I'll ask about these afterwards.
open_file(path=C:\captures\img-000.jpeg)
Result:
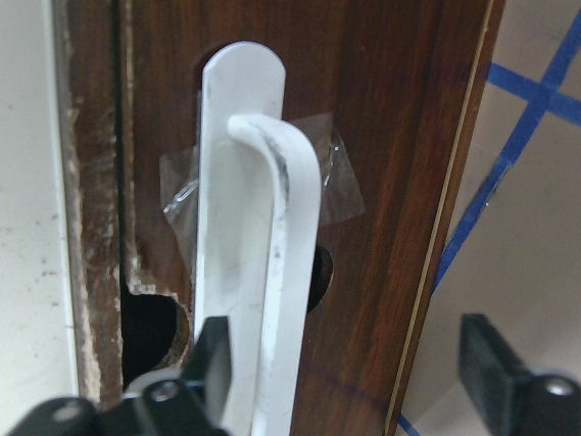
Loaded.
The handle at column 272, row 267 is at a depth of 5.5in.
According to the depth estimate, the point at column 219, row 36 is 5.5in from the camera.
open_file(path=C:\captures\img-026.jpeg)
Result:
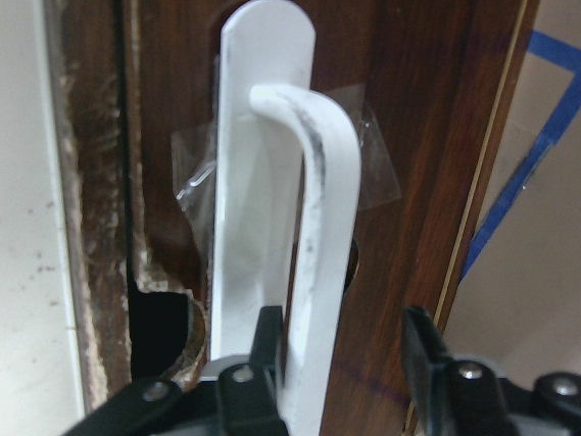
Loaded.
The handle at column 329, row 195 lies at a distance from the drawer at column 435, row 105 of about 4.1in.
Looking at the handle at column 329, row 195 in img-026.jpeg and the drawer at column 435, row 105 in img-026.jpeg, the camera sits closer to the handle.
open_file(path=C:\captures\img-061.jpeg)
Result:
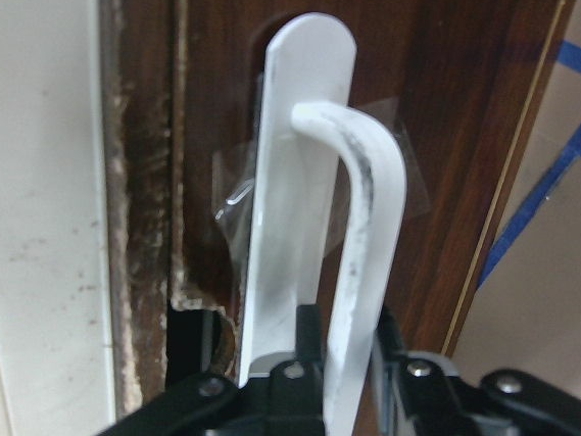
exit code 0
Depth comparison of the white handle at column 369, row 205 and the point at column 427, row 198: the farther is the point at column 427, row 198.
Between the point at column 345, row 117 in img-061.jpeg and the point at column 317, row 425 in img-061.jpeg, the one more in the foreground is the point at column 317, row 425 in img-061.jpeg.
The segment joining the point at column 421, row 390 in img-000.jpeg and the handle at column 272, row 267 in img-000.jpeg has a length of 8.9in.
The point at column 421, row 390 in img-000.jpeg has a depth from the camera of 12.5in.
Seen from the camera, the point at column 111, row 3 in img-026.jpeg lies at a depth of 4.1in.
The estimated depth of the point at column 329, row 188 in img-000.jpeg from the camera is 6.9in.
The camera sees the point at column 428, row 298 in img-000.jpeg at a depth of 11.6in.
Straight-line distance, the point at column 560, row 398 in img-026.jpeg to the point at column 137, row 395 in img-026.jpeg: 3.5in.
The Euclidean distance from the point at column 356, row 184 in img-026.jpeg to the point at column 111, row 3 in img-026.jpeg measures 2.7in.
